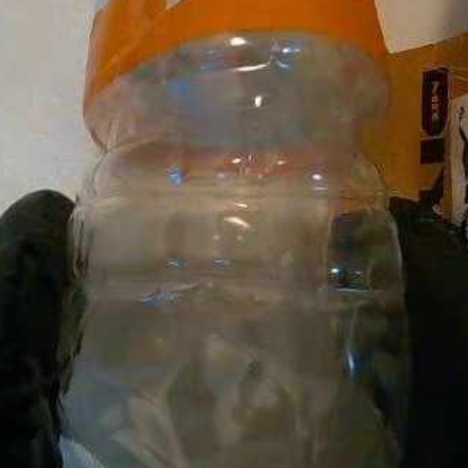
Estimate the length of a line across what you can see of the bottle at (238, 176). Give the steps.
Real span ≈ 4.3 cm
Endpoints: (88, 176), (379, 176)
Span in pixels = 379 − 88 = 291 px
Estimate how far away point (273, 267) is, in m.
0.08
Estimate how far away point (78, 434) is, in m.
0.08
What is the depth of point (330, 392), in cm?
7.2
